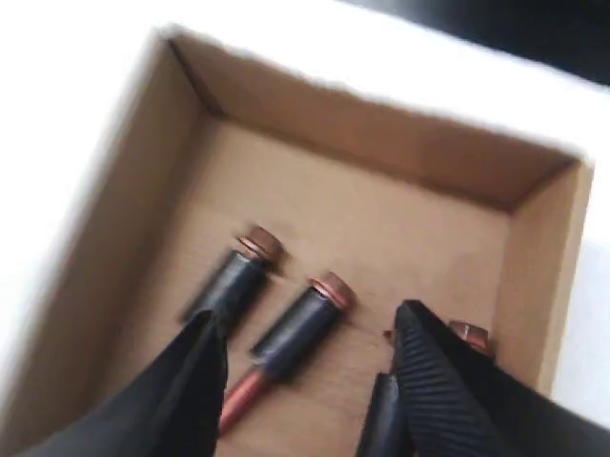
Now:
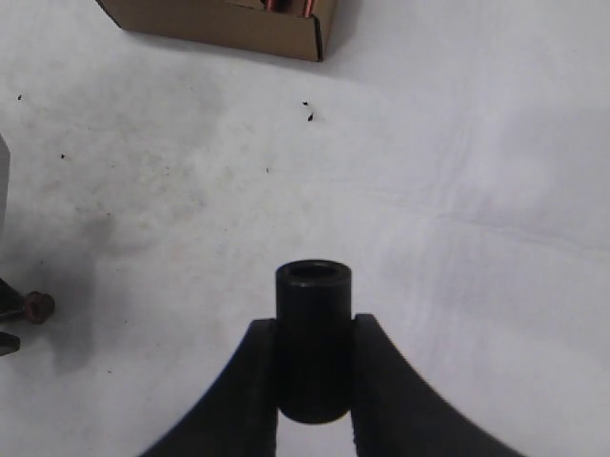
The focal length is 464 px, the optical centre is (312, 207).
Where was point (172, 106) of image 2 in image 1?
out of view
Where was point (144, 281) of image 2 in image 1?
out of view
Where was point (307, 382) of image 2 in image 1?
moved
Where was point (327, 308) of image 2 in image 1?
moved
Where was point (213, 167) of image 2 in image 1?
out of view
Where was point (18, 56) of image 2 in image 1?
out of view
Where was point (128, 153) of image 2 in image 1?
out of view
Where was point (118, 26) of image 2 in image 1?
out of view
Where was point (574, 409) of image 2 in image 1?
out of view
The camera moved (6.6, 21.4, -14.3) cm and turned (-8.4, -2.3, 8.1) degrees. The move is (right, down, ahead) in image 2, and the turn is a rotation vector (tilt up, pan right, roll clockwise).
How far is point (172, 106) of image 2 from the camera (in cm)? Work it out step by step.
In image 1: out of view, so can't triangulate
Depth by eye ≈ 30.2 cm
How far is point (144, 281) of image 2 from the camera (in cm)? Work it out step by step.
In image 1: out of view, so can't triangulate
Depth by eye ≈ 28.6 cm
